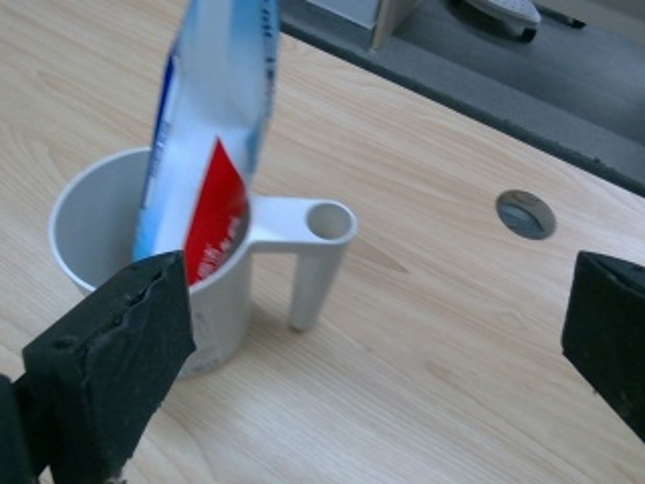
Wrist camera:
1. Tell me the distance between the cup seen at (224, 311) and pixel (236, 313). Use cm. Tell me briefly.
Around 1.5 centimeters, point to point.
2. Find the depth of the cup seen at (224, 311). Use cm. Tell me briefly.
It's 18.7 centimeters away.
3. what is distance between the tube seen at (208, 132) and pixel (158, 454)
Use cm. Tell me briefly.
That's roughly 15.7 centimeters.
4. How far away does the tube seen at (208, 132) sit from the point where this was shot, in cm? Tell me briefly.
Close to 15.7 centimeters.
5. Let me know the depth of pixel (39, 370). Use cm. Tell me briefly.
5.9 centimeters from the camera.
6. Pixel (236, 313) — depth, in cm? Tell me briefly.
The depth is 20.2 centimeters.
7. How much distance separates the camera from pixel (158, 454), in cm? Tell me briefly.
I'd estimate 21.3 centimeters.
